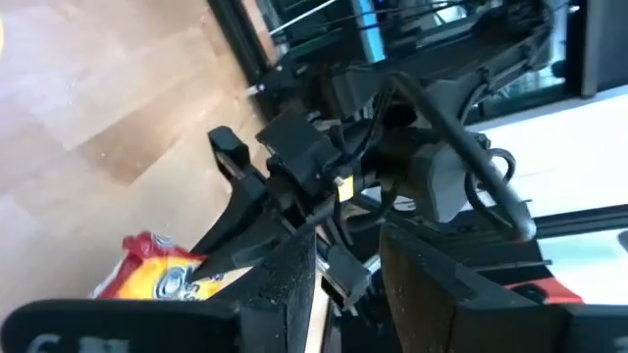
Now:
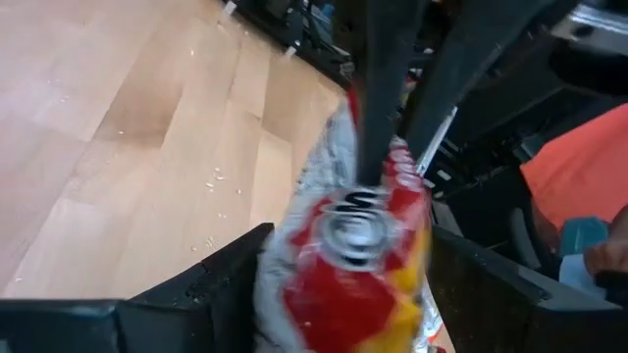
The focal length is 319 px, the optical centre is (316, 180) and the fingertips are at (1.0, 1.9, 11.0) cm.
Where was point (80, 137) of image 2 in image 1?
[64, 144]
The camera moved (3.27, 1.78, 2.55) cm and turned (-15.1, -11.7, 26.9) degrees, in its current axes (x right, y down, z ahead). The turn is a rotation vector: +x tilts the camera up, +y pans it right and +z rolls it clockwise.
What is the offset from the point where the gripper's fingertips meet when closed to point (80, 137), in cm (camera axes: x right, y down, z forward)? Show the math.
Same point in image 1: (64, 144)
Lens distortion: small
Without the rotation = (64, 144) rotated by (15.1, 11.7, -26.9) degrees = (143, 162)
Shift in x = 143 − 80 = 63 px
Pixels from centre = 143 − 316 = -173 px
Depth = (focal length × move right − pixels from centre × move ahead) ÷ shift = (319 × 3.27 − (-173) × 2.55) ÷ 63 = (1043.13 − (-441.15)) ÷ 63 = 1484.28 ÷ 63 = 23.6 cm
Right of the camera ≈ -17.7 cm
Down from the camera ≈ -3.2 cm
Offset = (right, down, depth) − fingertips = (-17.7, -3.2, 23.6) − (1.0, 1.9, 11.0) = (-18.7, -5.1, 12.6) cm
If I closed now, would that point be between the fingertips? no
